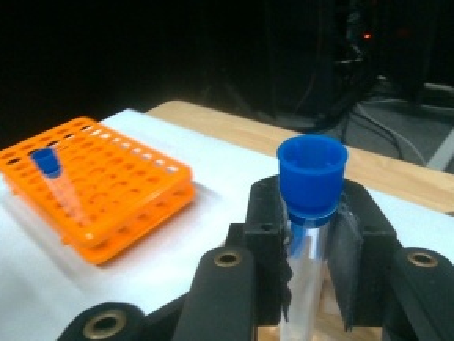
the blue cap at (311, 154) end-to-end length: 18mm.
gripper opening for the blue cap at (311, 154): 13mm.
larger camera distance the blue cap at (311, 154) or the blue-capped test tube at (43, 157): The blue-capped test tube.
